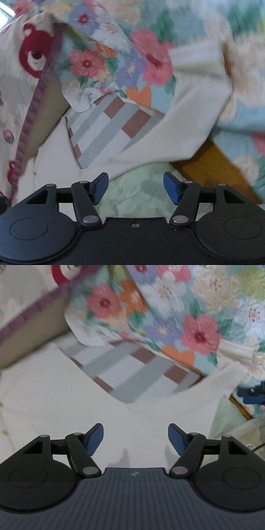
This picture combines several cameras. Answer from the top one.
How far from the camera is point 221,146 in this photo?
19.0 centimetres

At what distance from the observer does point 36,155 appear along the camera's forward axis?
691 millimetres

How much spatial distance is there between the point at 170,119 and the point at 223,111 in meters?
0.085

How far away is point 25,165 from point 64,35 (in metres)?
0.703

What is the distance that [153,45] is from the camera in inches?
9.53

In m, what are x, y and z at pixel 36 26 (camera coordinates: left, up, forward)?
(0.382, 0.425, 0.390)

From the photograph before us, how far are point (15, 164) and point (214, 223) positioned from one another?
0.931m

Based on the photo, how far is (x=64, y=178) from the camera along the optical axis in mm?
401

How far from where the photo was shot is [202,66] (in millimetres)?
183

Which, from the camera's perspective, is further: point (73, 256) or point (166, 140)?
point (166, 140)

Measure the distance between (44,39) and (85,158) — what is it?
0.498 meters

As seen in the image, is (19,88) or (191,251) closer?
(191,251)

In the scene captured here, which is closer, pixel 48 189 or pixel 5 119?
pixel 48 189

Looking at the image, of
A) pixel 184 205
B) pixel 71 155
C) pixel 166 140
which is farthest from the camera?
pixel 71 155

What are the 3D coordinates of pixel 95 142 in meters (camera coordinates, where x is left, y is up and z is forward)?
(0.100, -0.026, 0.397)

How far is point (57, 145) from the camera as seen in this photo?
1.795 ft

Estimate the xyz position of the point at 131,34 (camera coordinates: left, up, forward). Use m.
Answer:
(0.002, 0.195, 0.253)

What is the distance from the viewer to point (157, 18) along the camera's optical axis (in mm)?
193

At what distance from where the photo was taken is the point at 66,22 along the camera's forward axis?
1.370 feet

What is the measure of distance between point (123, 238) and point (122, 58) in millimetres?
485

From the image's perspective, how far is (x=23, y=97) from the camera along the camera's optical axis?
53.5 cm

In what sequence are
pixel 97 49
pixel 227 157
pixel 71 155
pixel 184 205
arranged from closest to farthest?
pixel 184 205 → pixel 227 157 → pixel 71 155 → pixel 97 49

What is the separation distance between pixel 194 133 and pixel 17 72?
0.685 metres
